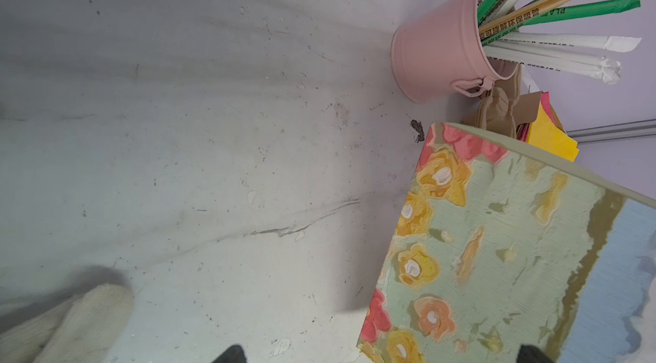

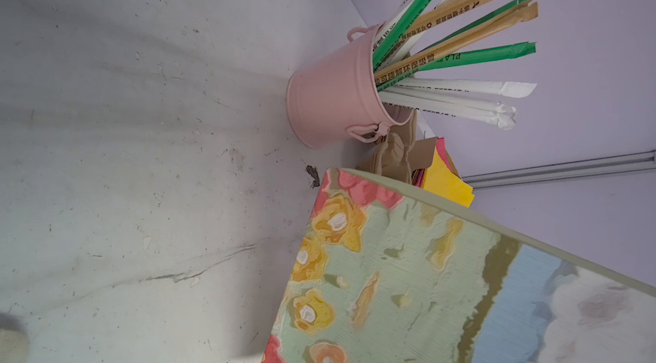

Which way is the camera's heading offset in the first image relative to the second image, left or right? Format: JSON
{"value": "left"}

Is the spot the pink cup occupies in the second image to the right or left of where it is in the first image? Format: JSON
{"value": "left"}

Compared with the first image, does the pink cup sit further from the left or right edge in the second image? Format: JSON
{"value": "right"}

